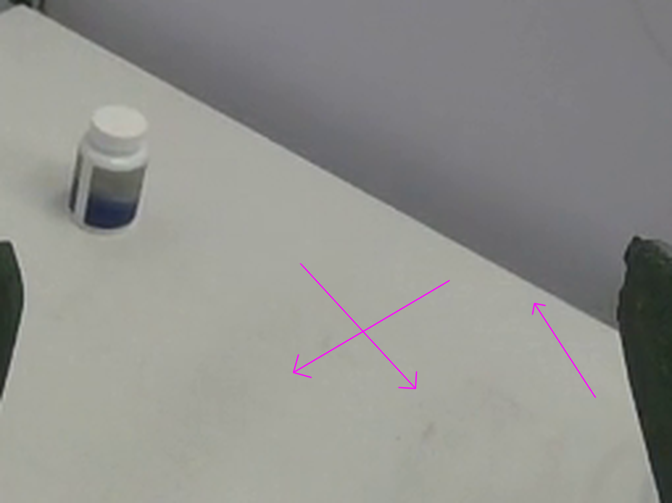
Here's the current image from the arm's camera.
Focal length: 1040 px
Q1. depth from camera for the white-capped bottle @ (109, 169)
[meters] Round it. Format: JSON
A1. {"estimate_m": 0.73}

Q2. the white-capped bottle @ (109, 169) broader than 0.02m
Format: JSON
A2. {"estimate": true}

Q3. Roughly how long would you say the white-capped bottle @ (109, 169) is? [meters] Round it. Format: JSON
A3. {"estimate_m": 0.09}

